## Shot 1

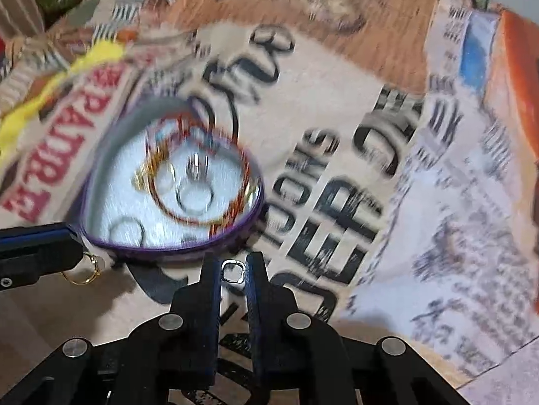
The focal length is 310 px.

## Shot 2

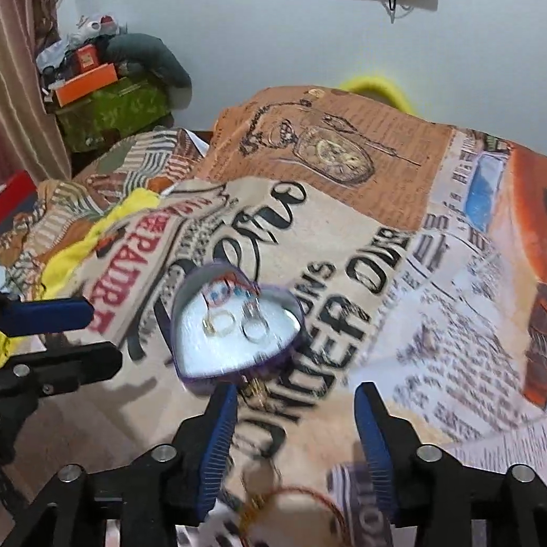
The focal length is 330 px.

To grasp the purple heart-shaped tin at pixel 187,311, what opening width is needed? 0.100 meters
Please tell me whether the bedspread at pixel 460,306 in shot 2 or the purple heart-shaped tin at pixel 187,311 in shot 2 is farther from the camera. the bedspread
